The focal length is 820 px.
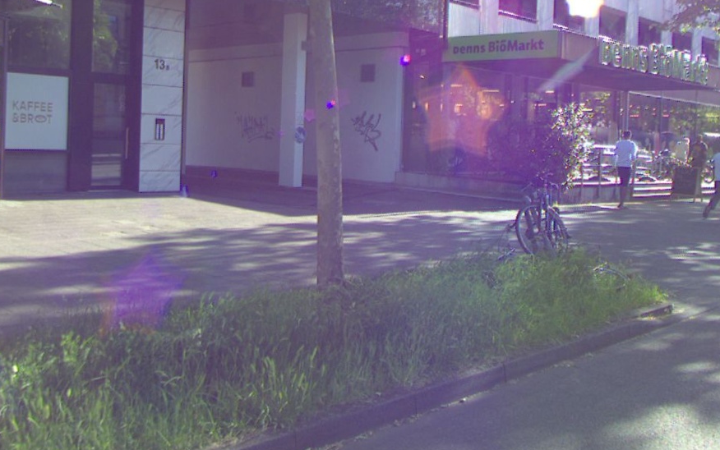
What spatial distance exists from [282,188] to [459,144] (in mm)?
5102

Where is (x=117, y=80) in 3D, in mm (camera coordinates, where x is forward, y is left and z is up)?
(16154, 4998, 2857)

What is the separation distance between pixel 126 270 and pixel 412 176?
1538 centimetres

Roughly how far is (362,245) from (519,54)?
39.9 ft

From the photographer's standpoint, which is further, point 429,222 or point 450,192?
point 450,192

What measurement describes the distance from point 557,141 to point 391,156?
16.0 ft

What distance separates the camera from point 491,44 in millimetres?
21703

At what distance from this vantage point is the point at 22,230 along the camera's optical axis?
33.5 feet

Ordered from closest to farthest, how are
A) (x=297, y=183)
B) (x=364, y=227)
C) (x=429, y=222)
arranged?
(x=364, y=227) < (x=429, y=222) < (x=297, y=183)

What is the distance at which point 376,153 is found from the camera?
23.6 metres

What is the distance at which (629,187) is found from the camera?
23.2 m

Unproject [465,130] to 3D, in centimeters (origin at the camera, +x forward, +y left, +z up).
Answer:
(2200, -272, 241)

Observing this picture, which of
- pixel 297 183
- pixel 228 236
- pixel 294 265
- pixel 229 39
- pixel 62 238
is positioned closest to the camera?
pixel 294 265

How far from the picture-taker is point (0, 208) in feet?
39.5

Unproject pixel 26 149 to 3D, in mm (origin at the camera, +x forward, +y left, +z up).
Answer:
(14668, 6275, 1326)

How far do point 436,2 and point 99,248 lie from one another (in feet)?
48.5

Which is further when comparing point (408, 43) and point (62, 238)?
point (408, 43)

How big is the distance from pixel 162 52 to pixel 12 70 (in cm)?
325

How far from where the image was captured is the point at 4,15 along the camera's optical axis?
14996 mm

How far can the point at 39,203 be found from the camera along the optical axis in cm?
1293

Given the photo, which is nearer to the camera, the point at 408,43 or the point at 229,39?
the point at 408,43

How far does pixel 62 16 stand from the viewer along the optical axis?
15.5 metres

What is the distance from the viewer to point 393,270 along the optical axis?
8574 millimetres
